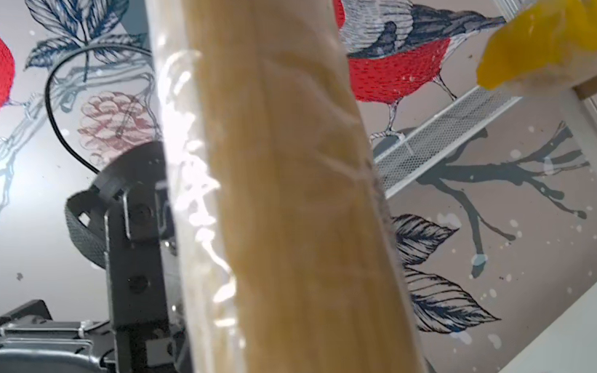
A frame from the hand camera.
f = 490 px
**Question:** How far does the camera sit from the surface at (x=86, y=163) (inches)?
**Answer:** It's 29.6 in away.

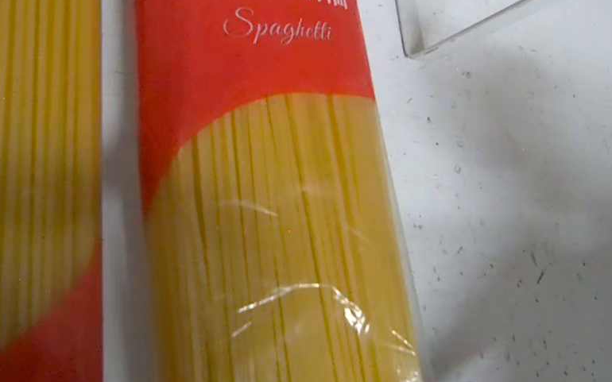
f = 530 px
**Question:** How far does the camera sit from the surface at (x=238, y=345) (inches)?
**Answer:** It's 5.6 in away.

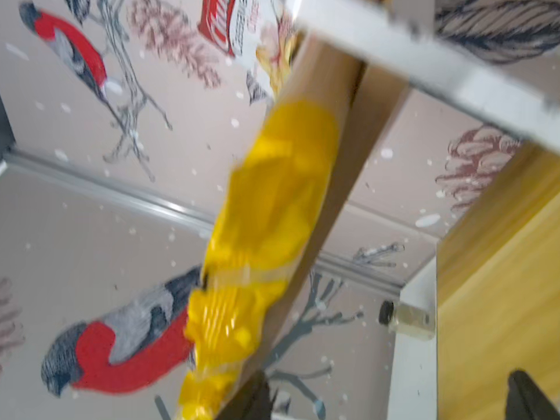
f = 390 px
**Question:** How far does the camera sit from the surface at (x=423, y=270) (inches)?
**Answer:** It's 33.9 in away.

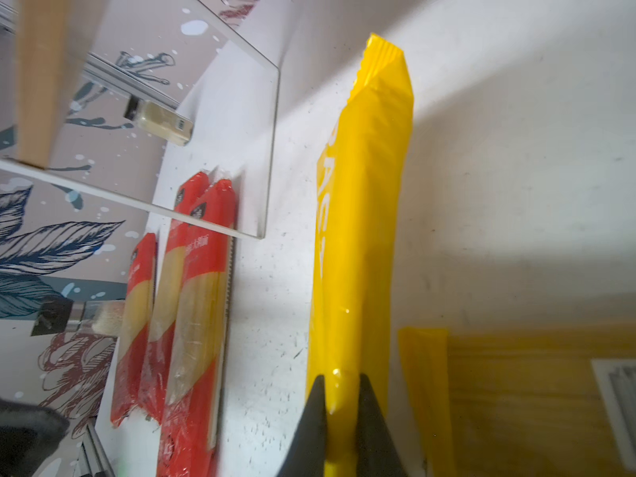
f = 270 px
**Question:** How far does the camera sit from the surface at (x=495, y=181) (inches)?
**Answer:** It's 4.7 in away.

